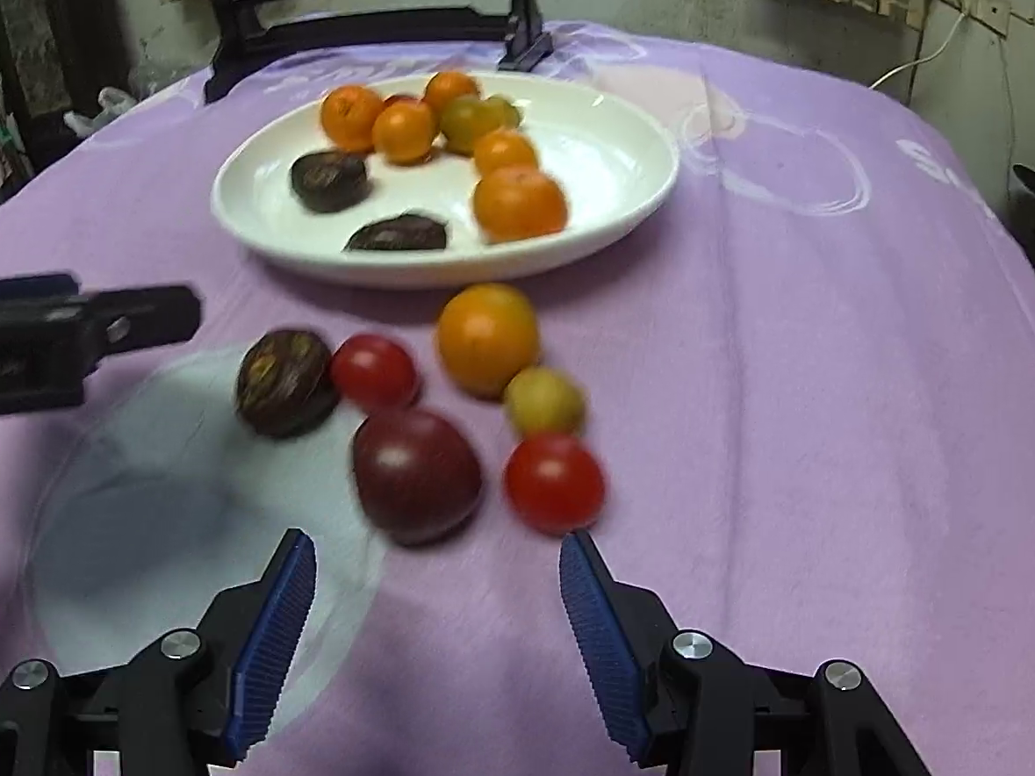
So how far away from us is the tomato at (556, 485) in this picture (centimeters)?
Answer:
Approximately 14.4 centimeters.
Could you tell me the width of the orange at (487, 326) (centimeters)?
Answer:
That'd be about 3.7 centimeters.
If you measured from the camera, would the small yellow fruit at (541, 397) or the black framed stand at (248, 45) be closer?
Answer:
The small yellow fruit is closest.
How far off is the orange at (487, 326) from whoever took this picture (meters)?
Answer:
I'd estimate 0.177 meters.
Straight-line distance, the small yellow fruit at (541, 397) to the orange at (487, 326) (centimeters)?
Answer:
Roughly 3.0 centimeters in a straight line.
